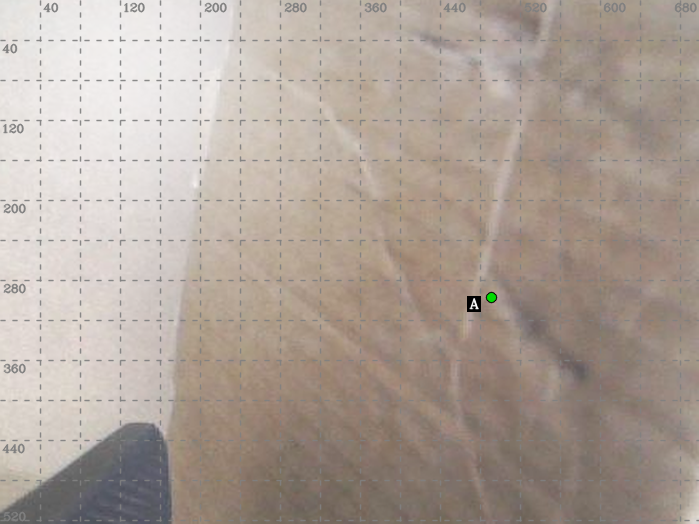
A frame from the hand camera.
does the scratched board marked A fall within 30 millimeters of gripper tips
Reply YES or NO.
NO
